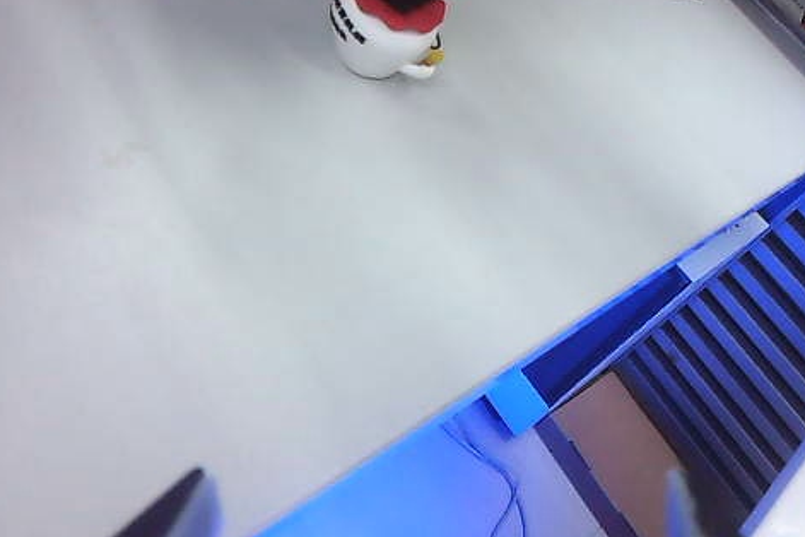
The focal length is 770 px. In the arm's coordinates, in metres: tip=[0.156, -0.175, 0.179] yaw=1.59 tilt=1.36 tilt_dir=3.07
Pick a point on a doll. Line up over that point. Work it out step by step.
Doll: at (388, 23)
Where the gripper would land: below the image
Gap right in the image ≈ -0.007 m
Gap up in the image ≈ 0.271 m
Image right, in the arm's axes = (cos(yaw), sin(yaw)) = (cos(1.59), sin(1.59)) = (-0.019, 1.000)
Image up, in the arm's axes = (-sin(yaw), cos(yaw)) = (-1.000, -0.019)
Move = gap right × image right + gap up × image up = -0.007 × (-0.019, 1.000) + 0.271 × (-1.000, -0.019) = (-0.271, -0.012) m
Target = tip + move = (0.156, -0.175) + (-0.271, -0.012) = (-0.115, -0.187) m
Length of the move = √((-0.271)² + (-0.012)²) = 0.271 m
Lined up before the move (within 0.02 m)? 0.271 ≥ 0.02, so no
